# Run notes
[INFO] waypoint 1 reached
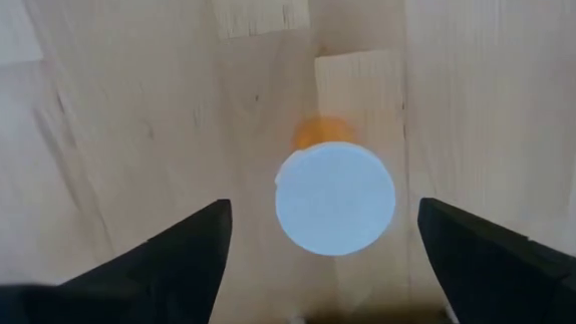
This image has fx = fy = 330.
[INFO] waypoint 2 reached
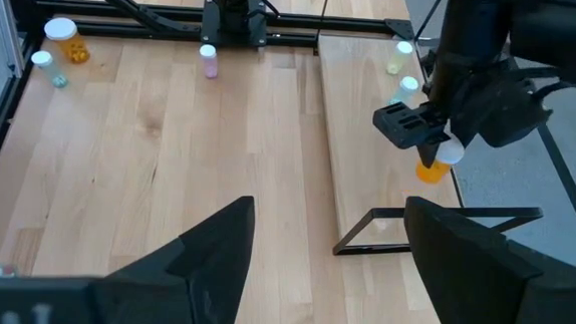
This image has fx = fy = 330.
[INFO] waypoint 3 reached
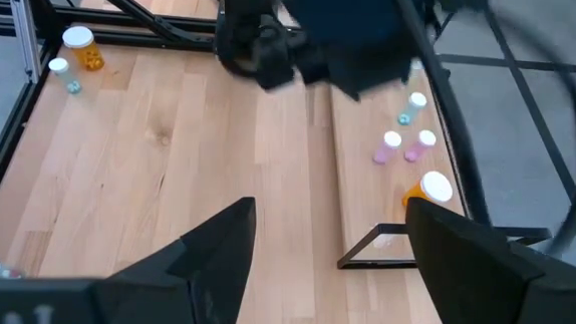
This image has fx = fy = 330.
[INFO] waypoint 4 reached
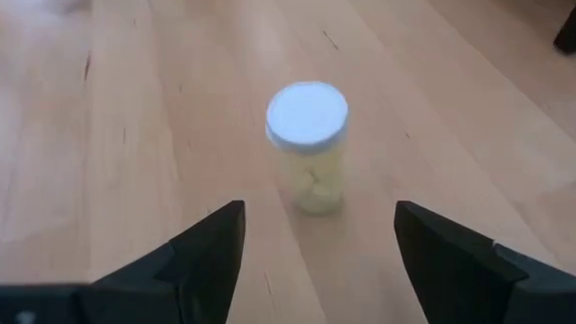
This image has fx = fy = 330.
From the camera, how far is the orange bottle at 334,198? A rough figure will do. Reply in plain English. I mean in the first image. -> Judging by eye, the orange bottle at 334,198 is 5 inches from the camera.
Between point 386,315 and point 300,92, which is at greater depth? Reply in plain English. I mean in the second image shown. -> Of the pair point 386,315 and point 300,92, the one farther out is point 300,92.
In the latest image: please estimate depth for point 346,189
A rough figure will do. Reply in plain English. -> The camera is separated from point 346,189 by 6 inches.
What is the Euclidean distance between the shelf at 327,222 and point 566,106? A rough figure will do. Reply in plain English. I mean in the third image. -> Measured point to point, the shelf at 327,222 and point 566,106 are 84 inches apart.
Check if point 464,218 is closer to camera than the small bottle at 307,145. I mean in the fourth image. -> Nope.
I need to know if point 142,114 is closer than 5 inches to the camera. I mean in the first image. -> Nope.
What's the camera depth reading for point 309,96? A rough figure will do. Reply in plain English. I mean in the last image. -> The camera sees point 309,96 at a depth of 4 inches.
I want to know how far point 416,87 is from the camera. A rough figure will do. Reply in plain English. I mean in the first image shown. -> Judging by eye, point 416,87 is 7 inches from the camera.
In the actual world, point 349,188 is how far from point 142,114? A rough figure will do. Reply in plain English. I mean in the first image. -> The distance from point 349,188 to point 142,114 is 5 inches.
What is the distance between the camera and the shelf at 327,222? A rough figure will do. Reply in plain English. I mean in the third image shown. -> The shelf at 327,222 has a depth from the camera of 20 inches.
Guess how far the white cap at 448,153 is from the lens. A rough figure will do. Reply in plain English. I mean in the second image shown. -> In camera coordinates, the white cap at 448,153 has a depth of 15 inches.
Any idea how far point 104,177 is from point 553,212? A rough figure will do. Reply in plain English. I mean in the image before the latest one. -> Between point 104,177 and point 553,212, the distance is 74 inches.
